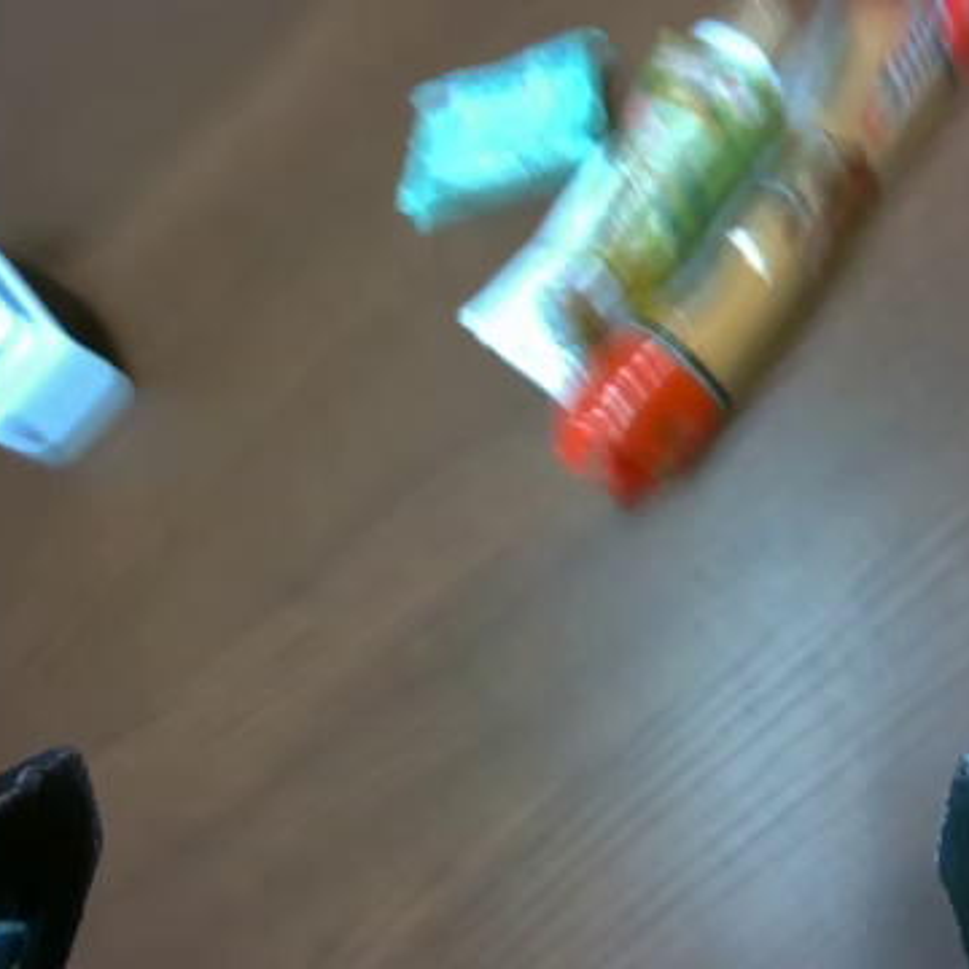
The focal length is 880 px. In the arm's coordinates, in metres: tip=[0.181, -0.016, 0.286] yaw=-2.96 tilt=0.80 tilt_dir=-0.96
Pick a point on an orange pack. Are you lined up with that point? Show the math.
Orange pack: pixel (755, 283)
Where the gripper would land, going straight down: (806, 753)
Error right in the image ≈ 0.000 m
Error up in the image ≈ 0.189 m
Image right, in the arm's axes = (cos(yaw), sin(yaw)) = (cos(-2.96), sin(-2.96)) = (-0.984, -0.181)
Image up, in the arm's axes = (-sin(yaw), cos(yaw)) = (0.181, -0.984)
Move = error right × image right + error up × image up = 0.000 × (-0.984, -0.181) + 0.189 × (0.181, -0.984) = (0.034, -0.186) m
New position = tip + move = (0.181, -0.016) + (0.034, -0.186) = (0.215, -0.202) m
Distance to move = √(0.034² + (-0.186)²) = 0.189 m
Lined up (within 0.02 m)? 0.189 ≥ 0.02, so no
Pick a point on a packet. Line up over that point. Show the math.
Packet: pixel (510, 122)
Where the gripper would land, going straight down: (806, 753)
Error right in the image ≈ -0.126 m
Error up in the image ≈ 0.330 m
Image right, in the arm's axes = (cos(yaw), sin(yaw)) = (cos(-2.96), sin(-2.96)) = (-0.984, -0.181)
Image up, in the arm's axes = (-sin(yaw), cos(yaw)) = (0.181, -0.984)
Move = error right × image right + error up × image up = -0.126 × (-0.984, -0.181) + 0.330 × (0.181, -0.984) = (0.184, -0.302) m
New position = tip + move = (0.181, -0.016) + (0.184, -0.302) = (0.365, -0.318) m
Distance to move = √(0.184² + (-0.302)²) = 0.354 m
Lined up already (within 0.02 m)? 0.354 ≥ 0.02, so no
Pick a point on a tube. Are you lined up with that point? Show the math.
Tube: pixel (633, 200)
Where the gripper would land, going straight down: (806, 753)
Error right in the image ≈ -0.042 m
Error up in the image ≈ 0.220 m
Image right, in the arm's axes = (cos(yaw), sin(yaw)) = (cos(-2.96), sin(-2.96)) = (-0.984, -0.181)
Image up, in the arm's axes = (-sin(yaw), cos(yaw)) = (0.181, -0.984)
Move = error right × image right + error up × image up = -0.042 × (-0.984, -0.181) + 0.220 × (0.181, -0.984) = (0.081, -0.209) m
New position = tip + move = (0.181, -0.016) + (0.081, -0.209) = (0.262, -0.225) m
Distance to move = √(0.081² + (-0.209)²) = 0.224 m
Lined up (within 0.02 m)? 0.224 ≥ 0.02, so no
